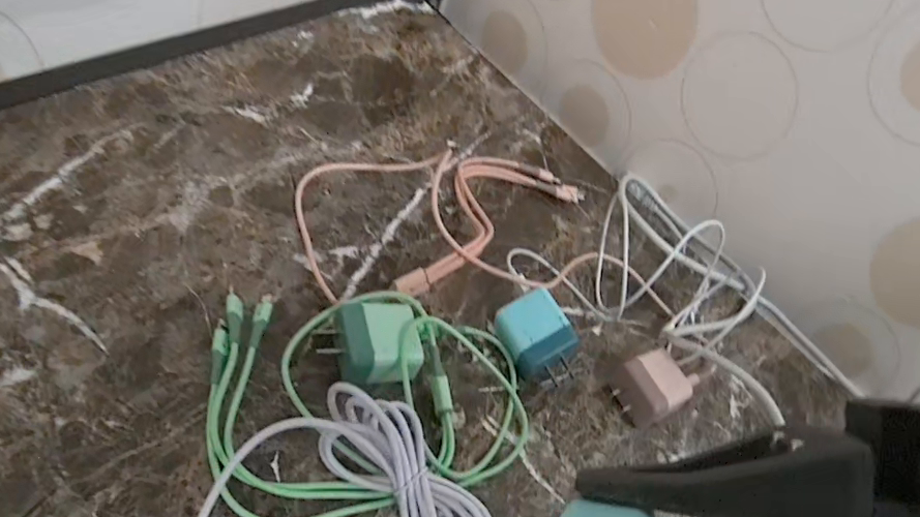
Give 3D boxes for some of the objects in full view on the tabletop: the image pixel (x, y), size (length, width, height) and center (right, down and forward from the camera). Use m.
- green charger: [381, 344], [0.046, 0.044, 0.027], [-0.050, 0.055, 0.417] m
- blue charger: [538, 337], [0.049, 0.039, 0.035], [0.046, 0.056, 0.457] m

